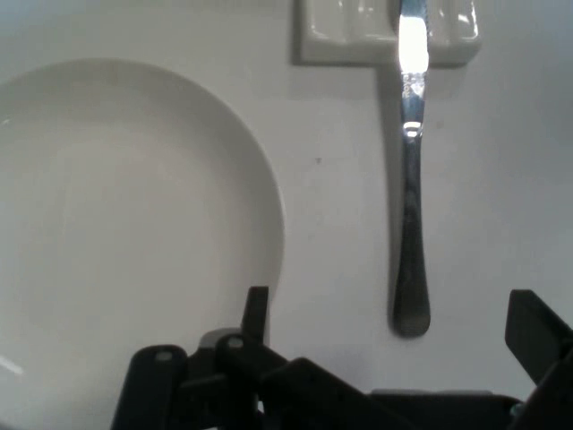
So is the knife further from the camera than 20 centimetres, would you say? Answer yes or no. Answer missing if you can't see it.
yes

